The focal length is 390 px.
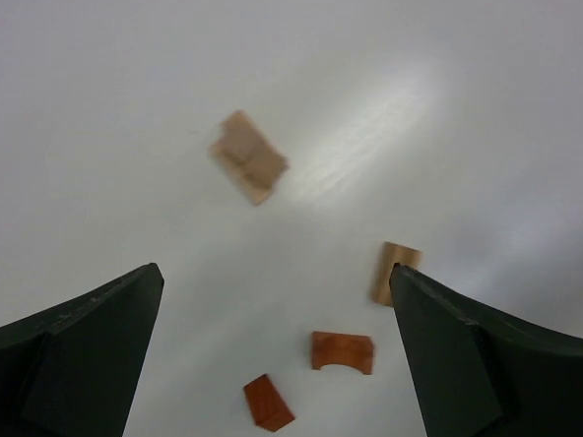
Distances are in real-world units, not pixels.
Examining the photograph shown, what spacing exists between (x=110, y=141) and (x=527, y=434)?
0.420 m

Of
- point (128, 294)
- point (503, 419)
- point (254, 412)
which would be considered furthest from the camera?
point (254, 412)

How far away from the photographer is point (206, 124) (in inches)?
15.61

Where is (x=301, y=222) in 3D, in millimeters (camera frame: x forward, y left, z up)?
(397, -11, -5)

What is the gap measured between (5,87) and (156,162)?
6.96 inches

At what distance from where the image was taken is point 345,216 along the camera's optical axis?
1.301 ft

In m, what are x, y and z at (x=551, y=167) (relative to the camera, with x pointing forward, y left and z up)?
(0.392, -0.266, 0.052)

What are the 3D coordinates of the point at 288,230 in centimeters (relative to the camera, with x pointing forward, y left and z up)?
(39.8, 0.4, -1.3)

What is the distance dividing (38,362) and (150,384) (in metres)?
0.371

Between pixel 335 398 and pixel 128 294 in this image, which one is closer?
pixel 128 294

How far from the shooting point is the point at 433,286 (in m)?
0.111

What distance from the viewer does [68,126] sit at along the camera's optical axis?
39.9cm

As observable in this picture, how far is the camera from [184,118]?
15.62 inches

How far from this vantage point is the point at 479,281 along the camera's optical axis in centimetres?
39.5

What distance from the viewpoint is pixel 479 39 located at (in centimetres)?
39.1

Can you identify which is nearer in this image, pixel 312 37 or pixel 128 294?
pixel 128 294

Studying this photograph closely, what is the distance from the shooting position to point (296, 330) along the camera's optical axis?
40.0cm

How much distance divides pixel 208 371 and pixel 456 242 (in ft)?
0.955

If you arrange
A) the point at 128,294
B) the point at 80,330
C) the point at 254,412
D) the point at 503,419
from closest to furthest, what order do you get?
the point at 503,419 → the point at 80,330 → the point at 128,294 → the point at 254,412

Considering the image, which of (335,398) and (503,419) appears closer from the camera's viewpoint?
(503,419)

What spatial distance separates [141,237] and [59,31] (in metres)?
0.230

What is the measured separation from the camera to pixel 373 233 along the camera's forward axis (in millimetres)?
396

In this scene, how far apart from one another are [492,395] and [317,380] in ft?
1.164
